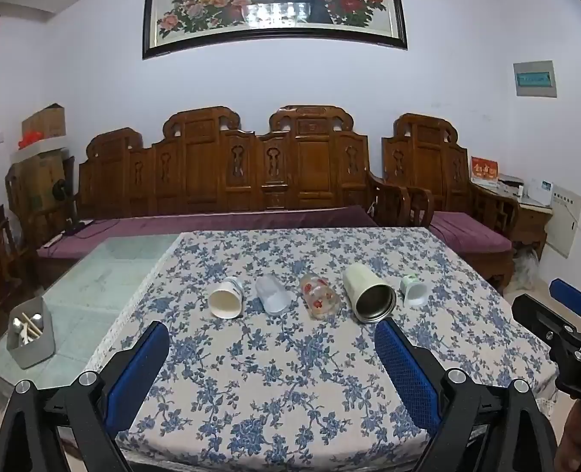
Prompt: Please tell me the depth of the spot at (285, 369) as seen from the camera.
Response: Approx. 0.40 metres.

Prompt: What is the distance between the camera and the spot at (469, 136)?
Response: Approx. 1.54 metres.

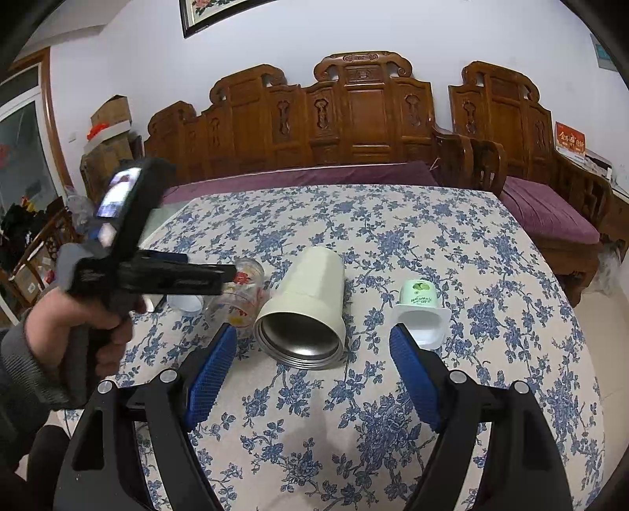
Prompt: Please tell me the depth of the spot at (423, 298) as seen from the camera.
Response: Approx. 0.24 metres.

Prompt: What is the distance between the camera and the spot at (221, 321)?
Response: Approx. 0.32 metres.

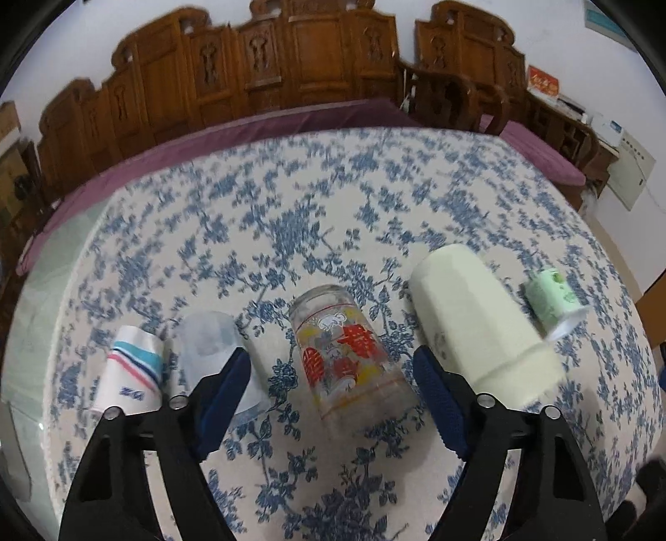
Prompt: Please tell me the depth of the spot at (420, 247) as seen from the camera.
Response: Approx. 0.28 metres.

Prompt: What is the distance between the camera and the spot at (262, 194)?
Response: Approx. 0.34 metres.

